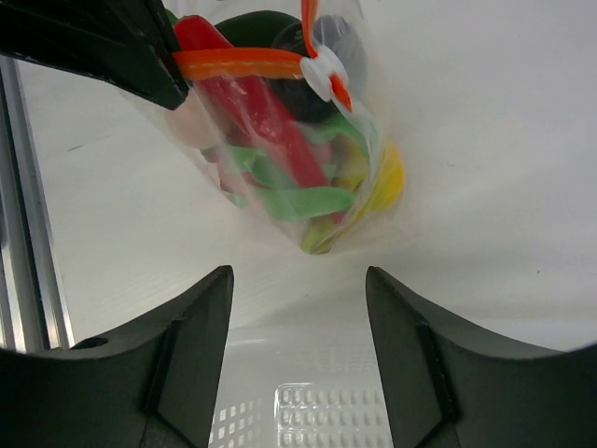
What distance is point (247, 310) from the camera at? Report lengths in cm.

32.8 centimetres.

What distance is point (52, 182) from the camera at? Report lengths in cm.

38.5 centimetres.

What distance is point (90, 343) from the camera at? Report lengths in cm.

7.5 centimetres.

